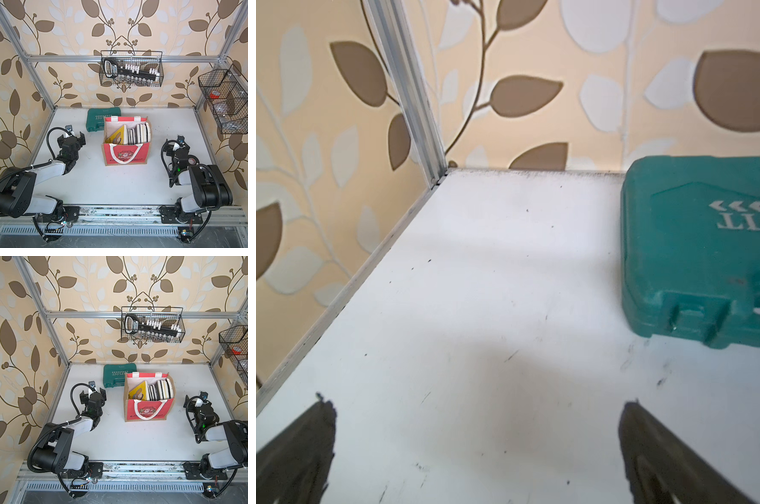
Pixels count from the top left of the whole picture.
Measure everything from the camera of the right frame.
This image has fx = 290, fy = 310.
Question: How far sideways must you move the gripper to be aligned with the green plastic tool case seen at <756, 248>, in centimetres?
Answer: Right 20.2 cm

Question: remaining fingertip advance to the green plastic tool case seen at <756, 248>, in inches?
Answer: 4.9 in

